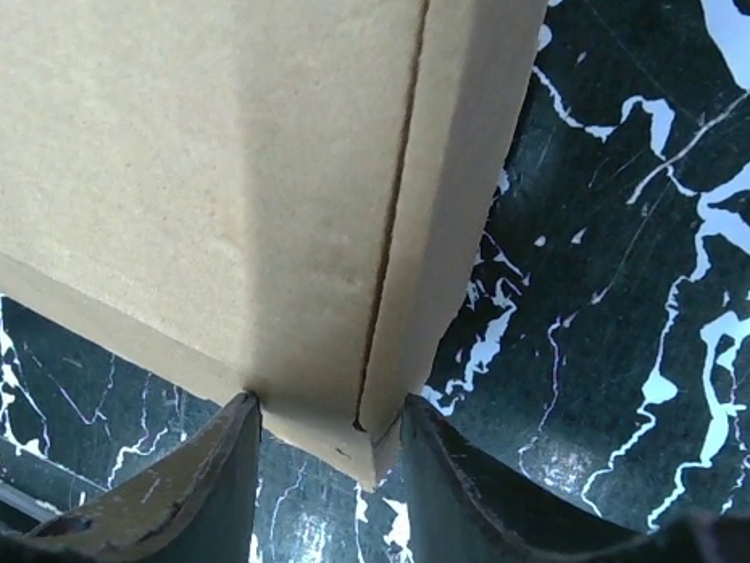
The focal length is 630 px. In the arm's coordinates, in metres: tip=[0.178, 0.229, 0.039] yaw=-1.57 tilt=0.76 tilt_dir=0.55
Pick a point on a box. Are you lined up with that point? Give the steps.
Box: pixel (216, 152)
Spot straight below the gripper: (332, 415)
Gap right in the image ~ -0.008 m
Gap up in the image ~ 0.059 m
Image right, in the arm's axes = (cos(yaw), sin(yaw)) = (cos(-1.57), sin(-1.57)) = (0.001, -1.000)
Image up, in the arm's axes = (-sin(yaw), cos(yaw)) = (1.000, 0.001)
Move = gap right * image right + gap up * image up = -0.008 * (0.001, -1.000) + 0.059 * (1.000, 0.001) = (0.059, 0.008) m
New position = tip + move = (0.178, 0.229) + (0.059, 0.008) = (0.237, 0.237) m
Length of the move = sqrt(0.059**2 + 0.008**2) = 0.060 m
Lined up (within 0.02 m)? 0.060 >= 0.02, so no
